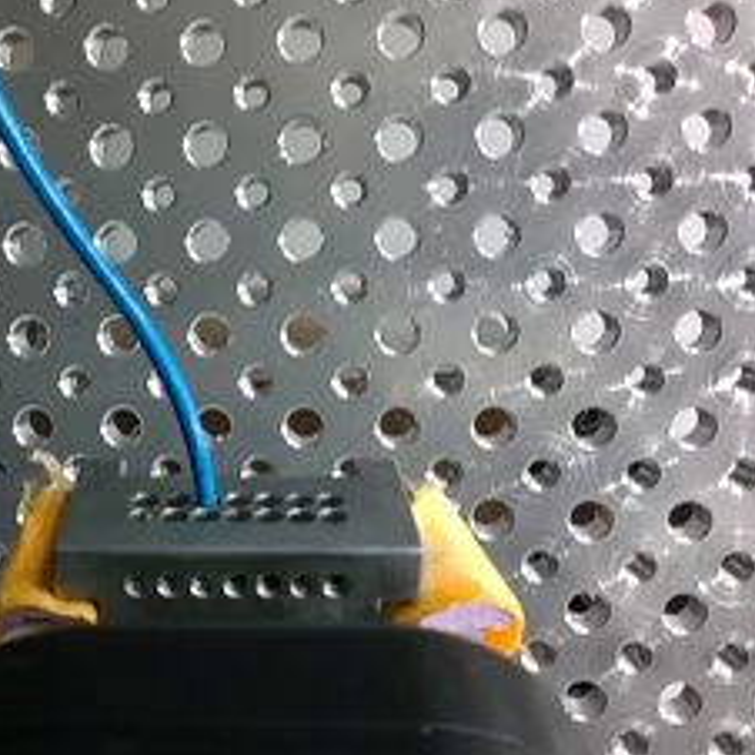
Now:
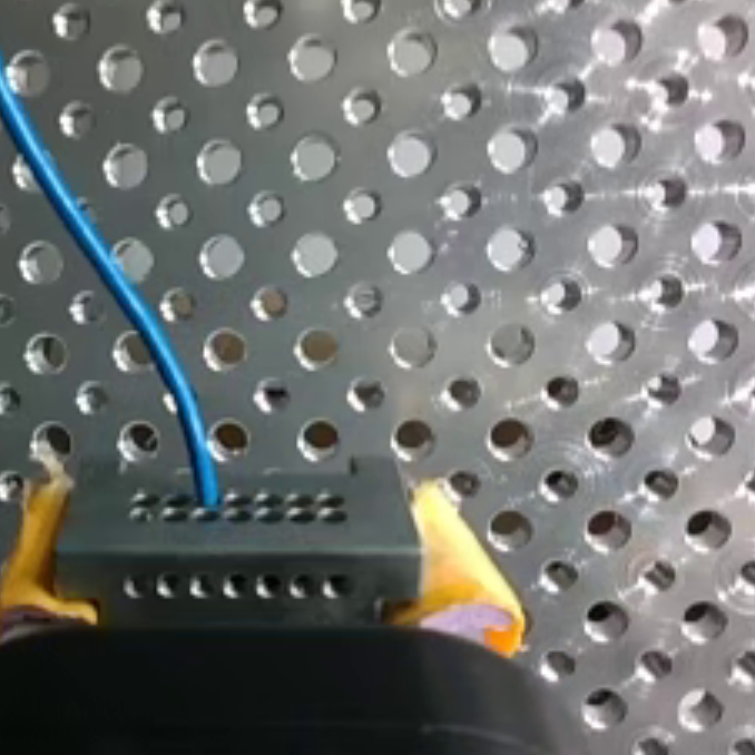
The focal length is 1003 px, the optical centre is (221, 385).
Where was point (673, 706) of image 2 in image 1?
[653, 699]
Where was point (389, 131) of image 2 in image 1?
[376, 115]
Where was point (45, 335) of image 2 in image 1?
[28, 318]
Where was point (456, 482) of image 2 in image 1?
[439, 470]
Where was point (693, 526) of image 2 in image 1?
[675, 517]
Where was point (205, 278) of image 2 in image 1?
[190, 262]
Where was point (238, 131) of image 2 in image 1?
[225, 113]
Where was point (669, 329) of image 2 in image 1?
[654, 318]
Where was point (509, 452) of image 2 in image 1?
[492, 441]
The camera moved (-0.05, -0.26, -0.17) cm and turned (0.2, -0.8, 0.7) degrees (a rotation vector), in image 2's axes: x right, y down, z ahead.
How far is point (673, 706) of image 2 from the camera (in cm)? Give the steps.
In image 1: (653, 699)
Lens distortion: small
With the camera's turn undone = (653, 699) rotated by (-0.2, 0.8, -0.7) degrees = (674, 699)
Parallax in y = 699 - 706 = -7 px, too small to triangulate
Depth by eye ≈ 21.9 cm
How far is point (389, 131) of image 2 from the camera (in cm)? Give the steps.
In image 1: (376, 115)
Lens distortion: small
With the camera's turn undone = (376, 115) rotated by (-0.2, 0.8, -0.7) degrees = (387, 116)
Parallax in y = 116 - 131 = -15 px
Pixels from centre = 116 - 385 = -269 px
Depth = (focal length * move down - pixels from centre * move ahead) / parallax = (1003 * (-0.26) - (-269) * (-0.17)) / (-15) = (-260.78 - 45.73) / (-15) = -306.51 / (-15) = 20.4 cm
